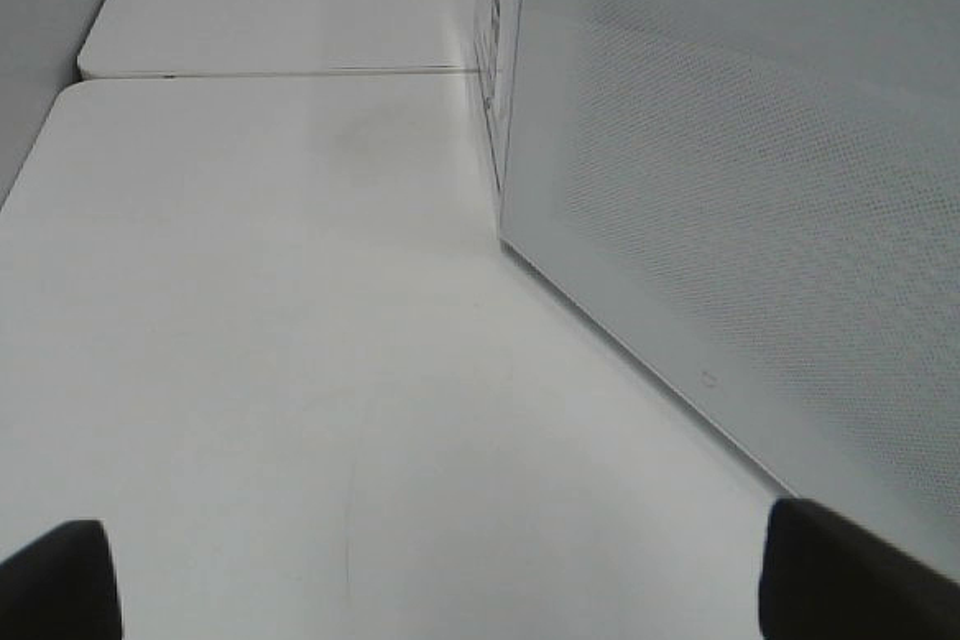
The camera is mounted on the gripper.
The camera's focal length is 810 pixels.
[request] Estimate how much forward motion is left before the fingertips draw even with the microwave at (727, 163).
A. 12.0 cm B. 25.4 cm
[reply] B
[request] lateral delta fingertips to the microwave
A. 13.1 cm to the right B. 13.1 cm to the left
[reply] A
[request] Is moving up or moving down in the wrist cam view what aims the gripper at the microwave?
A. up B. down
[reply] A
